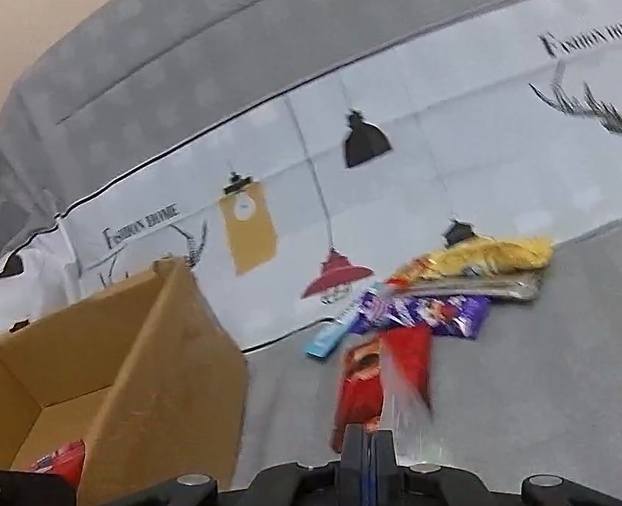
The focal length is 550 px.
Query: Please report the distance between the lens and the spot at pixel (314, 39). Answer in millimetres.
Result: 638mm
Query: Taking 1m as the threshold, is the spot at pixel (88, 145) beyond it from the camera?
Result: nope
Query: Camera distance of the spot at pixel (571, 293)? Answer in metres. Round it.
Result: 0.40m
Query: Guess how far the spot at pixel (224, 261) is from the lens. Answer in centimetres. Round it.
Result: 68cm
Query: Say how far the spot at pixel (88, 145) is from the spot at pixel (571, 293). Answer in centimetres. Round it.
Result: 66cm
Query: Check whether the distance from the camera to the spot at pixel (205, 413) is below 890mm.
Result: yep
